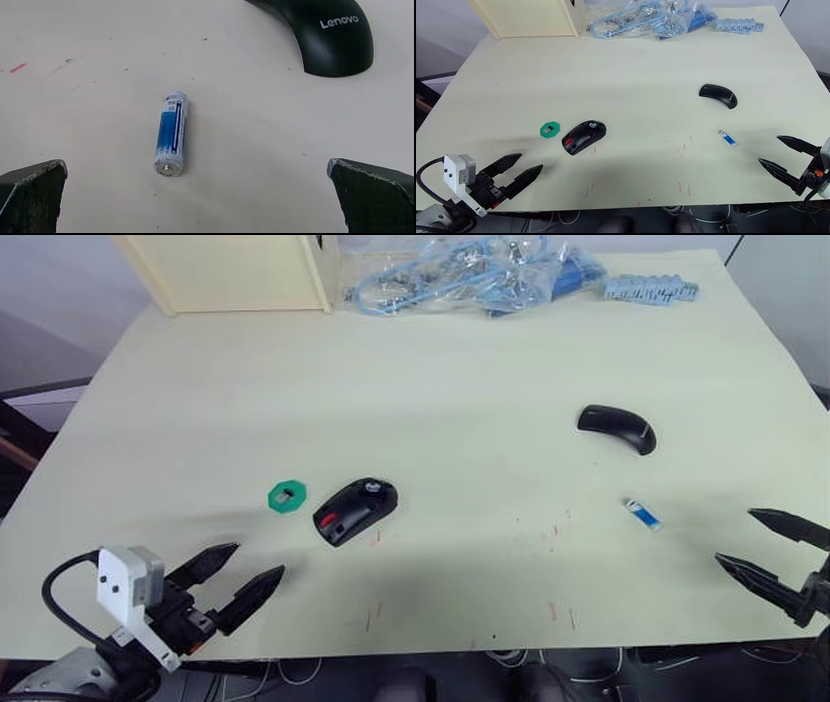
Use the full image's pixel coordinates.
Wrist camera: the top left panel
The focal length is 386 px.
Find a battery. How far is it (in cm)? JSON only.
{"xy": [172, 133], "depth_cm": 18.8}
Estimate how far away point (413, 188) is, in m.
0.07
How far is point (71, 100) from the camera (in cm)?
22.1
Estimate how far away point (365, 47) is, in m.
0.23
